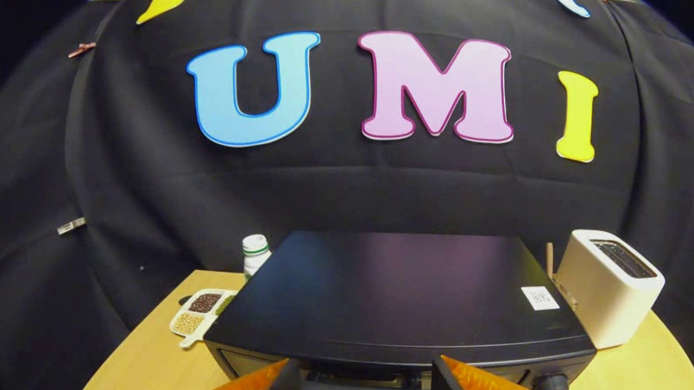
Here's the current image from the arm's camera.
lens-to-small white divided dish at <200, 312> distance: 0.454 m
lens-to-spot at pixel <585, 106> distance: 0.551 m
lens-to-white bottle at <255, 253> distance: 0.385 m
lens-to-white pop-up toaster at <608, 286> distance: 0.270 m
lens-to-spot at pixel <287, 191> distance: 0.683 m
